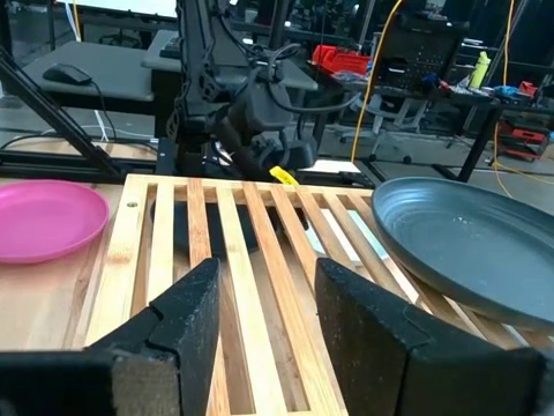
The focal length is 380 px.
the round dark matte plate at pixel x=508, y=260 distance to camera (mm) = 297
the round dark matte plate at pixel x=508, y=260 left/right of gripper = right
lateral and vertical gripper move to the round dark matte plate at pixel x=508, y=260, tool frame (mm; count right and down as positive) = (206, 88)
